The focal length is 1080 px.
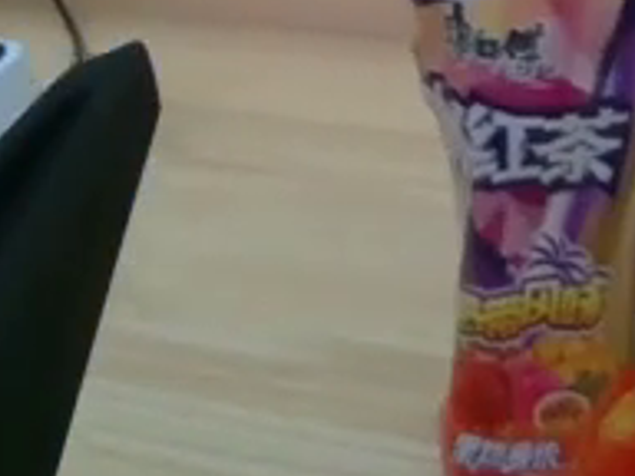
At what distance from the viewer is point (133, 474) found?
0.325 m

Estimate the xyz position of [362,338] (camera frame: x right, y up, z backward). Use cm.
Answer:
(1.6, -3.2, -35.6)

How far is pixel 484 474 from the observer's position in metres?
0.264

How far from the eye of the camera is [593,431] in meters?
0.246

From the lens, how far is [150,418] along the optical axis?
34.3 cm

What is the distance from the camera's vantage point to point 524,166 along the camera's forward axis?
0.209 meters

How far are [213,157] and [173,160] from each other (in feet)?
0.054

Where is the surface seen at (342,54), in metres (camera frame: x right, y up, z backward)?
(0.014, 0.091, -0.541)

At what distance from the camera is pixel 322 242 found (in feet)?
1.326

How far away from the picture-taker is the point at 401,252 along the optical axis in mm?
390

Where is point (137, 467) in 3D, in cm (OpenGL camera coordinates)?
(-4.8, -6.3, -32.7)

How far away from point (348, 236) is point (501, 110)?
0.204m

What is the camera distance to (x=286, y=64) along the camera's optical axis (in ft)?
1.767

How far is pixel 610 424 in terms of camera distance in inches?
9.73
